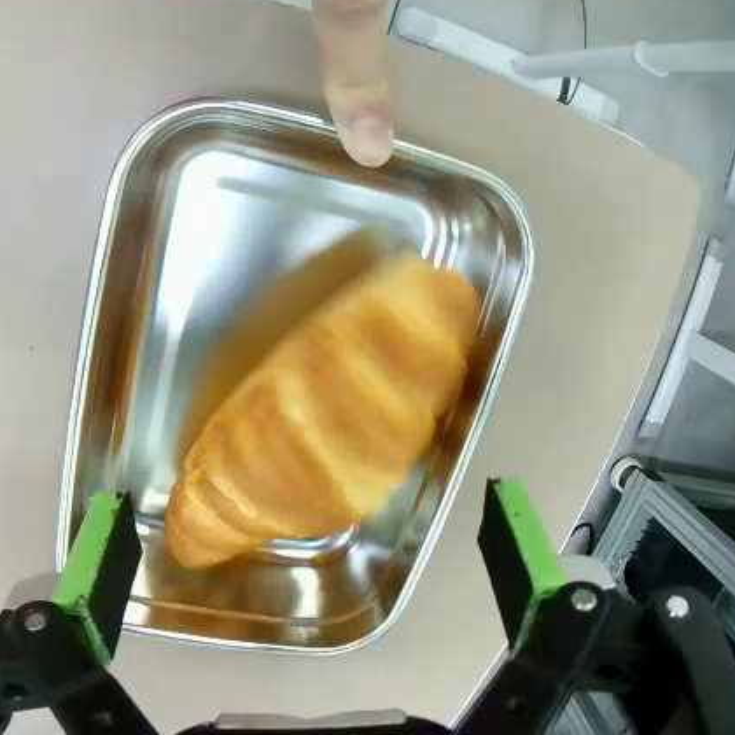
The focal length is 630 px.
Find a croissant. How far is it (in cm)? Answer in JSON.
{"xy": [305, 450], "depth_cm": 18.6}
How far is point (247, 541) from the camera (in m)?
0.21
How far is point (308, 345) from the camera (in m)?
0.19
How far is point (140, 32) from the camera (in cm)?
19.8
